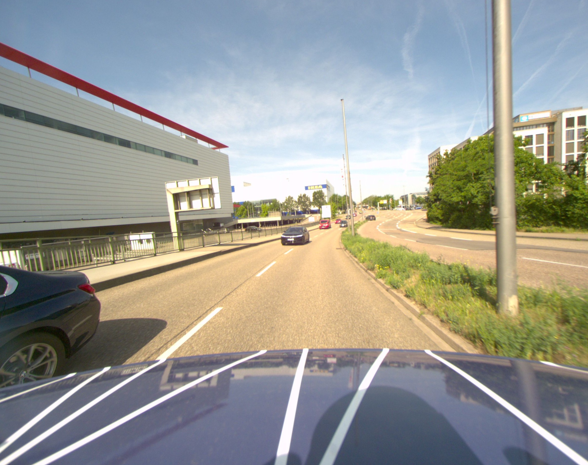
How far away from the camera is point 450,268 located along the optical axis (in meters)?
7.06

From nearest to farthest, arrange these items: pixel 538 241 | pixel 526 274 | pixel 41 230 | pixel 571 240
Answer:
pixel 526 274 < pixel 571 240 < pixel 538 241 < pixel 41 230

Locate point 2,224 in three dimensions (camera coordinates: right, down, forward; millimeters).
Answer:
(-34606, -946, 30237)

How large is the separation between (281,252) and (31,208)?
43252 mm

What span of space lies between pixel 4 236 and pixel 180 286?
45163mm

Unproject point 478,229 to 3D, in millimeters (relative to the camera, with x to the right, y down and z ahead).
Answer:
(20896, -344, 25684)

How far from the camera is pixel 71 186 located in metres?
41.5

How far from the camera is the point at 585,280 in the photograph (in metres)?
5.12

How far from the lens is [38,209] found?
37406mm

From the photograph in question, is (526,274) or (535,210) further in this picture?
(535,210)

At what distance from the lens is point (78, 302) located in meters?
2.76

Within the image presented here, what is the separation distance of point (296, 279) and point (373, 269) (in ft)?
7.93

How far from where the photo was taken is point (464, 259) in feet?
28.4

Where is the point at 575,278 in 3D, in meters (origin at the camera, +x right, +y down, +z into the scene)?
(6.74, 1.10, 5.33)

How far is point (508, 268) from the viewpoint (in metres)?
2.87

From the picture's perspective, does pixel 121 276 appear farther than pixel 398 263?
Yes

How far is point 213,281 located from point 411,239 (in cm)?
1776

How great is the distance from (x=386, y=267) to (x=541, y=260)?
587 centimetres

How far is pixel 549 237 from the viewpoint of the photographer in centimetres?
1506

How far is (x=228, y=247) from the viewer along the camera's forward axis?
1794 cm

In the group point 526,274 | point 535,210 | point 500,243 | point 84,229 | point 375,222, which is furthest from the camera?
point 375,222

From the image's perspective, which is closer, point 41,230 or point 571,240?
point 571,240

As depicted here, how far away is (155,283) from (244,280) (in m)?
2.74
